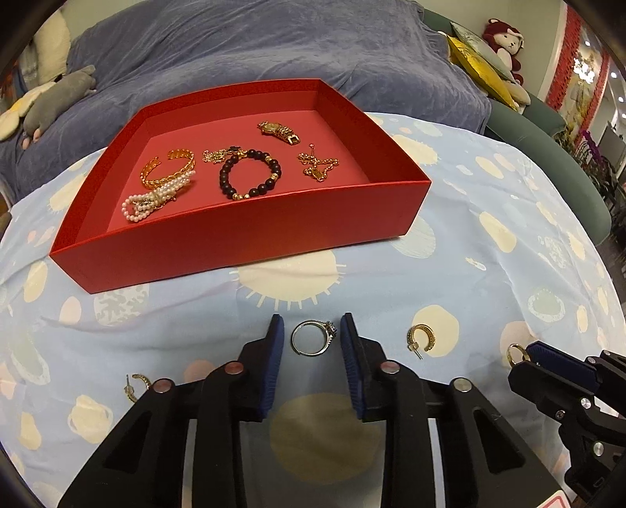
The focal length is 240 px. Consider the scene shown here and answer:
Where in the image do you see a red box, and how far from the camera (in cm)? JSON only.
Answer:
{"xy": [243, 242], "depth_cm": 12.6}

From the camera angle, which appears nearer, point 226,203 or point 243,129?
point 226,203

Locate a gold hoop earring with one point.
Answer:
(421, 338)

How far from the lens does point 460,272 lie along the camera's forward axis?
15.7 cm

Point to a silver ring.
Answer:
(315, 338)

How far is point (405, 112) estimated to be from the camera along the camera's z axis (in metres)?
0.68

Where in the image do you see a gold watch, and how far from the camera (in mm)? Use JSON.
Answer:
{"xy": [279, 131], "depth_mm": 224}

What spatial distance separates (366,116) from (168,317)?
0.674 ft

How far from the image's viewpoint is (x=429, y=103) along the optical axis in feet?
2.21

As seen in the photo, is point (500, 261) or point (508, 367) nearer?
point (508, 367)

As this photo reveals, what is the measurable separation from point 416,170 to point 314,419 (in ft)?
0.49

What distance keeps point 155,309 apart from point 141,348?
0.03 m

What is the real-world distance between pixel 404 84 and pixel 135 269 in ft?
2.94

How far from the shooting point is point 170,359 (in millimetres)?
106

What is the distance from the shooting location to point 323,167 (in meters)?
0.20

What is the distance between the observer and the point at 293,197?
10.9cm

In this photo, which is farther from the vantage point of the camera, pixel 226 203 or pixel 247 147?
pixel 247 147

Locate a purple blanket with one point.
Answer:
(274,51)

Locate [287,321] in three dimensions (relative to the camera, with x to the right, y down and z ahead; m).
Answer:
(-0.014, 0.031, 0.126)

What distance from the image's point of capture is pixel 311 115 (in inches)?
10.67

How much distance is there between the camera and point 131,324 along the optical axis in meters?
0.11

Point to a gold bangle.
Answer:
(168, 168)

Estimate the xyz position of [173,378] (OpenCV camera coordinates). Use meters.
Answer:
(-0.073, 0.060, 0.101)
